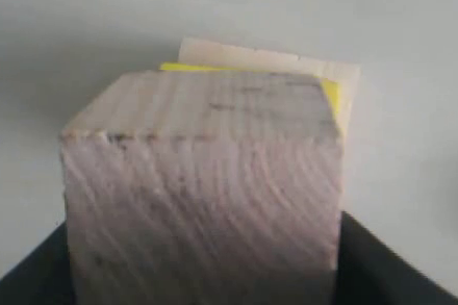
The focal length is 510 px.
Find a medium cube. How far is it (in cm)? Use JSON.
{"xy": [203, 223], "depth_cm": 9.0}
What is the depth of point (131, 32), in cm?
31.5
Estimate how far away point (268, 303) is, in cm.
7.9
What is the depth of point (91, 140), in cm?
8.7
